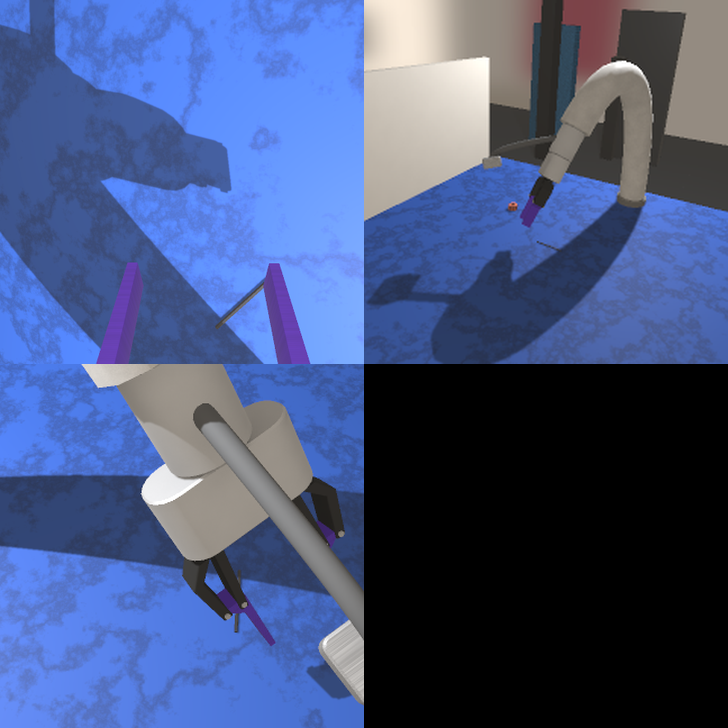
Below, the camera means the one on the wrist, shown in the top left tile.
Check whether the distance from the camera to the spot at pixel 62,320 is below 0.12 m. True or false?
False.

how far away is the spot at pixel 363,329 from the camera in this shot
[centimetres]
18 cm.

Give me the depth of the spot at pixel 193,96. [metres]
0.20 m.

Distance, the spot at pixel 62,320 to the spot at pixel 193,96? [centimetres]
27 cm.

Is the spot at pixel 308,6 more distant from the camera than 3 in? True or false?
True.

